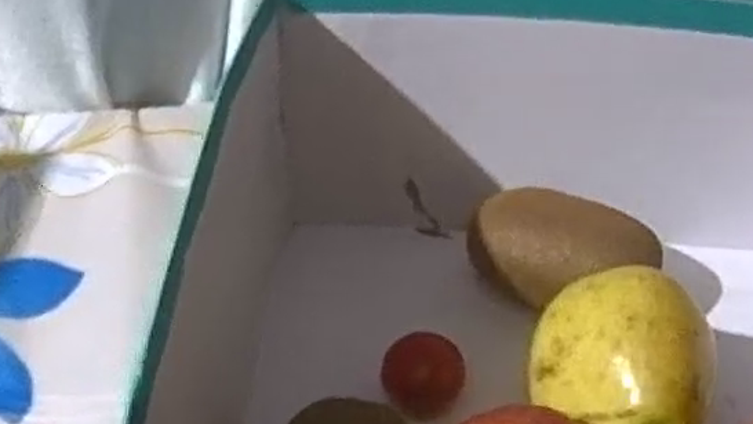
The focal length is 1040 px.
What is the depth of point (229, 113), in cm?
29.3
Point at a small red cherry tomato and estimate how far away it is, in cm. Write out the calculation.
Location: (421, 373)
Endpoints: (393, 343), (453, 402)
Apparent span = √((453 - 393)² + (402 - 343)²) = 84 px
Real span ≈ 2.7 cm
Depth = focal length · real span / apparent span = 1040 · 2.7 / 84 = 33.4 cm
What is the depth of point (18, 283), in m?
0.393
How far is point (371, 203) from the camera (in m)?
0.396
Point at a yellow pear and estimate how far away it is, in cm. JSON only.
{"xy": [619, 341], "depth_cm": 27.9}
